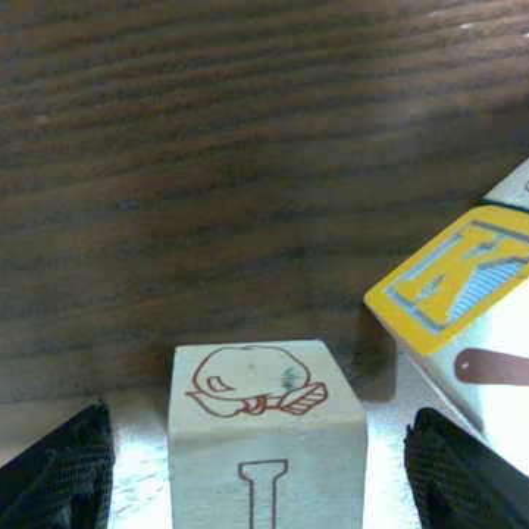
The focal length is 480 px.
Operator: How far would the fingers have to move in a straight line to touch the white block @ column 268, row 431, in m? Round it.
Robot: 0.03 meters
